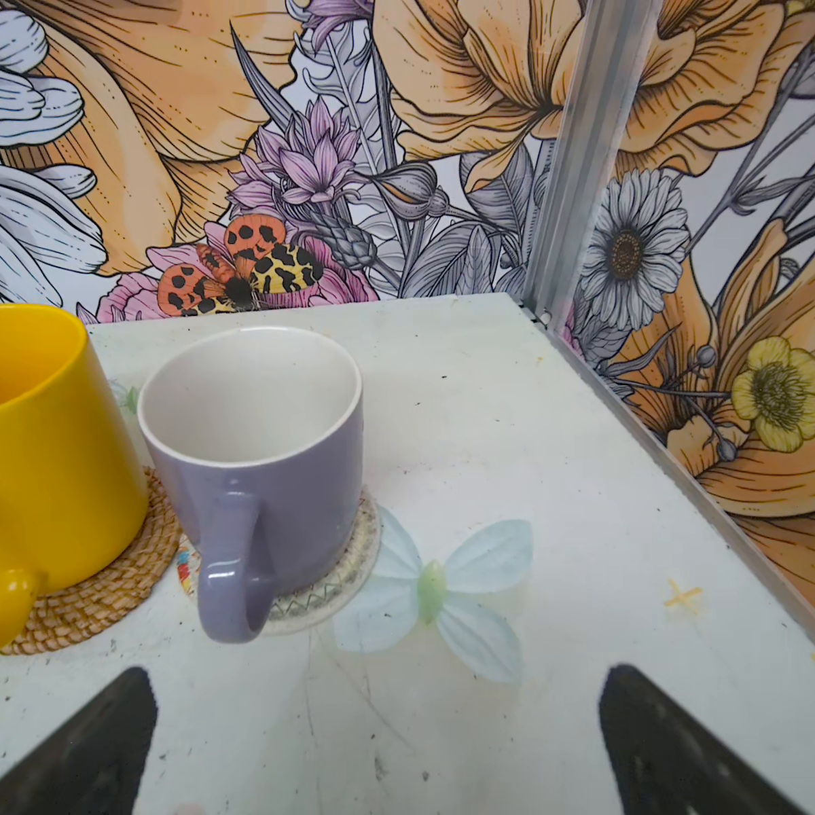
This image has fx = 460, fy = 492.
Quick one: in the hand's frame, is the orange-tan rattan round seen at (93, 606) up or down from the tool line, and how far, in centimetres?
Down by 7.2 centimetres
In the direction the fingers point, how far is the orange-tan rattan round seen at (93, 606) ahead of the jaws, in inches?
3.6 inches
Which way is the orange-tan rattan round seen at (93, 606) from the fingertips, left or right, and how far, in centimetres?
Left by 12.7 centimetres
